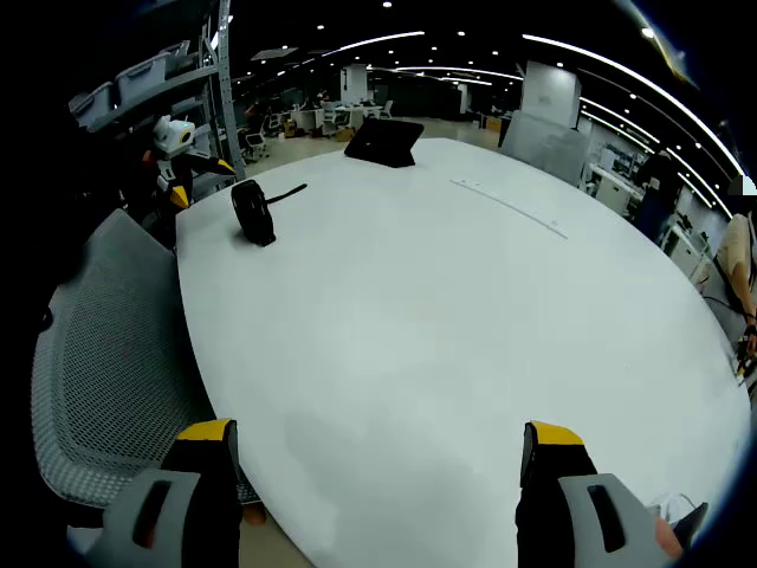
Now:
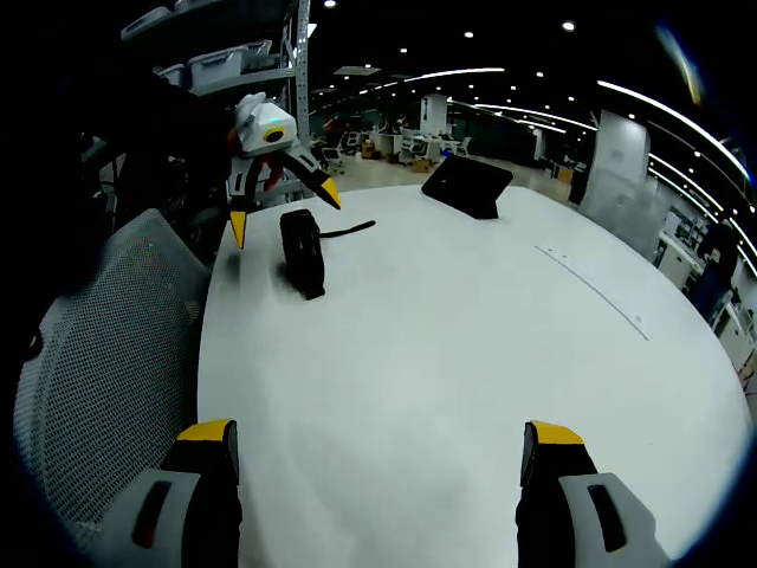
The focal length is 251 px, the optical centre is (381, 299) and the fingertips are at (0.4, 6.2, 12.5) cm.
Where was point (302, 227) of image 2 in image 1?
[251, 193]
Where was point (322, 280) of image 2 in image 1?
[273, 230]
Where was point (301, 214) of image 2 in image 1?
[247, 184]
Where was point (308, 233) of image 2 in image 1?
[256, 196]
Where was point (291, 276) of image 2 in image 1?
[247, 233]
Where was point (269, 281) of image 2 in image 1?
[228, 243]
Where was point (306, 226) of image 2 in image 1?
[254, 191]
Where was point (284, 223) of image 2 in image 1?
[234, 192]
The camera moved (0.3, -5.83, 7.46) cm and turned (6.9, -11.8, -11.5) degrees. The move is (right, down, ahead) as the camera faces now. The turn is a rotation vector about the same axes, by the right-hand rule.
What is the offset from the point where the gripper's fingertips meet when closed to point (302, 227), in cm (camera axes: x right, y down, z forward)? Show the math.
Match in image 1: (251, 193)
Lens distortion: too large to triangulate
Estimated depth ≈ 28.3 cm
Right of the camera ≈ -9.5 cm
Down from the camera ≈ -8.6 cm
From the fingertips = (right, down, depth) − fingertips = (-9.5, -8.6, 28.3) − (0.4, 6.2, 12.5) = (-9.9, -14.8, 15.8) cm
Between the fingers? no
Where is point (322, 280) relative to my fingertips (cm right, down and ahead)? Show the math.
Match in image 1: (273, 230)
Lens distortion: too large to triangulate
Estimated depth ≈ 29.1 cm
Right of the camera ≈ -7.0 cm
Down from the camera ≈ -2.3 cm
From the fingertips = (right, down, depth) − fingertips = (-7.0, -2.3, 29.1) − (0.4, 6.2, 12.5) = (-7.4, -8.5, 16.6) cm
Between the fingers? no
